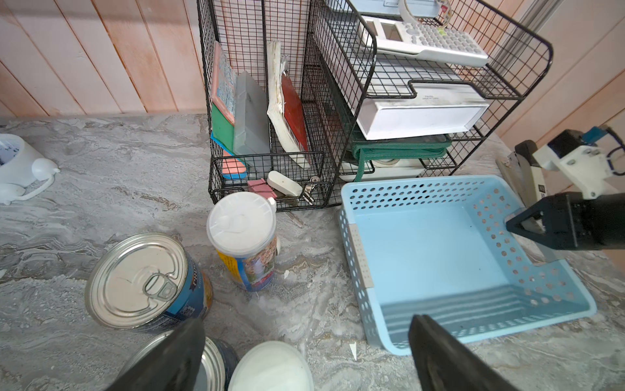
tool-frame planar fingertip move to the white-lidded can near (270, 369): left by 28 mm, down by 99 mm
sideways offset of the cans near (135, 281) from fingertips: left by 164 mm
the basket near (422, 243) offset from gripper (L/R): right by 202 mm
